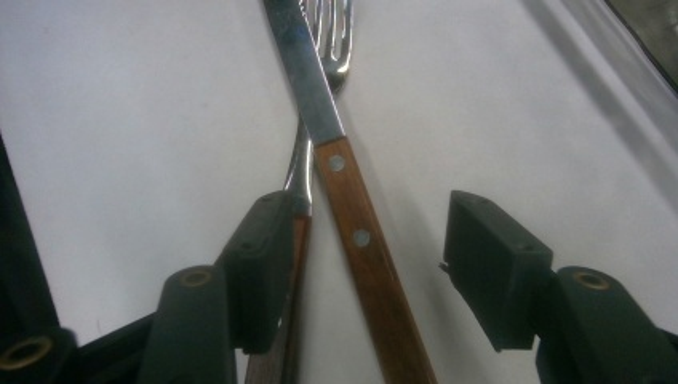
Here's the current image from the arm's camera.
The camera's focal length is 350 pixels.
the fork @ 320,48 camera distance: 143mm.
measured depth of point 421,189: 129mm.
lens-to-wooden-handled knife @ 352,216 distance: 101mm.
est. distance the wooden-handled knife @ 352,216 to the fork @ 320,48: 79mm.
